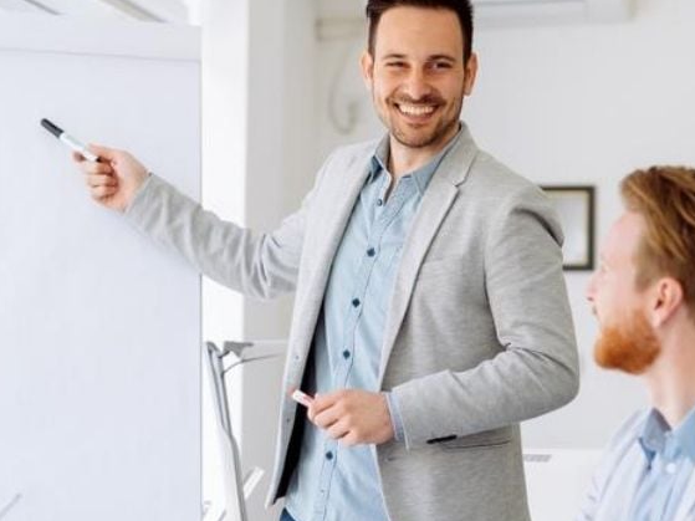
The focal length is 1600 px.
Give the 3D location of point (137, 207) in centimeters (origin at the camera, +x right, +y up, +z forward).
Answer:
(-34, 9, 258)

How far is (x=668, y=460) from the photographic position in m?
1.83

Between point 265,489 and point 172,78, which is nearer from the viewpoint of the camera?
point 172,78

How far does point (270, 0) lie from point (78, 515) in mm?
2723

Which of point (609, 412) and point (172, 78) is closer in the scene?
point (172, 78)

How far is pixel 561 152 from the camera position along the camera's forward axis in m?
5.29

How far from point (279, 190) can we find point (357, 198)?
253 centimetres

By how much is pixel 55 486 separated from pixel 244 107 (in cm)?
234

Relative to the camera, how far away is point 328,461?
246 centimetres

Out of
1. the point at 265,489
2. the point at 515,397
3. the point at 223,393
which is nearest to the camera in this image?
the point at 515,397

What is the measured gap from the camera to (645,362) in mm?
1890

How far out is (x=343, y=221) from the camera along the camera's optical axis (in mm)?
2530

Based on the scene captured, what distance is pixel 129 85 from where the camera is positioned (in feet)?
8.74

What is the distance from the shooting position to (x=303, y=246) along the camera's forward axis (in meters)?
2.62

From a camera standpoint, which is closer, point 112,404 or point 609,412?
point 112,404

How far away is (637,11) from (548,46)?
12.2 inches

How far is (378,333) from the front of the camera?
8.08 feet

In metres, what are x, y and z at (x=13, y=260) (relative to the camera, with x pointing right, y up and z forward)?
(-0.54, 0.00, 2.60)

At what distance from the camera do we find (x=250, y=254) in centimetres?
270

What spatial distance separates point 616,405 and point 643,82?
106 centimetres

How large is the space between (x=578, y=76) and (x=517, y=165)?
14.1 inches

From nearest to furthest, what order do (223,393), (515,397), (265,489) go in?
1. (515,397)
2. (223,393)
3. (265,489)

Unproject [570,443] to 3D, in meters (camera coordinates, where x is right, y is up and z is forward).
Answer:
(0.73, -0.60, 5.22)
